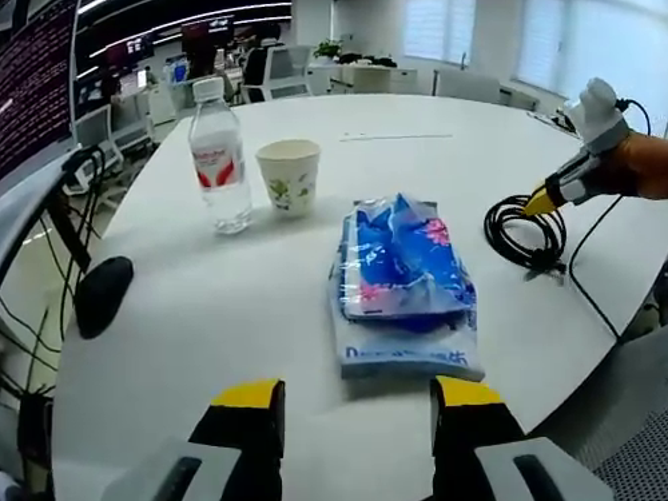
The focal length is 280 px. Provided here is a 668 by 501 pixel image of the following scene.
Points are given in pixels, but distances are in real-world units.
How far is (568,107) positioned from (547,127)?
1170 millimetres

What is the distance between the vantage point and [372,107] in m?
0.833

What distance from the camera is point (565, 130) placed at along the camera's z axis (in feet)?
3.412

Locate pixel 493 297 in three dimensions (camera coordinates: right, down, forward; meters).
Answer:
(0.151, 0.044, 0.236)

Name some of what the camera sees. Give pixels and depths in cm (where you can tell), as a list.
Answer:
- round white table (190, 327): 21.8 cm
- dark mouse (100, 294)
- blue plastic packet (400, 285): 21.7 cm
- water bottle (219, 155)
- paper cup (289, 177): 29.6 cm
- coiled black cable (525, 227)

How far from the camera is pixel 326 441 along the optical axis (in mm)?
150

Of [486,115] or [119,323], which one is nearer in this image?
[119,323]

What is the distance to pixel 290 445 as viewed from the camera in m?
0.148

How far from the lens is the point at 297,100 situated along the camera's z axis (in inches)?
37.52

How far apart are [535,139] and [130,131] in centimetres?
319.6

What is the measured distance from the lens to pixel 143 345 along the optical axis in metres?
0.200

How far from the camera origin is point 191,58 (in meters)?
2.344

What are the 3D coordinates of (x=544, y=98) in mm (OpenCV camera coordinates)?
(1938, -1477, 1818)

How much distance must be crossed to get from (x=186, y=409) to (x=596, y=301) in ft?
1.381

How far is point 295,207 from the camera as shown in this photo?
325 millimetres

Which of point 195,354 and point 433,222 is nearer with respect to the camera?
point 195,354

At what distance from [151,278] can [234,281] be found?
0.106 m

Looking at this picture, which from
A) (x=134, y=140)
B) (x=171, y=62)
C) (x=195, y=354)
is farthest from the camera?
(x=171, y=62)
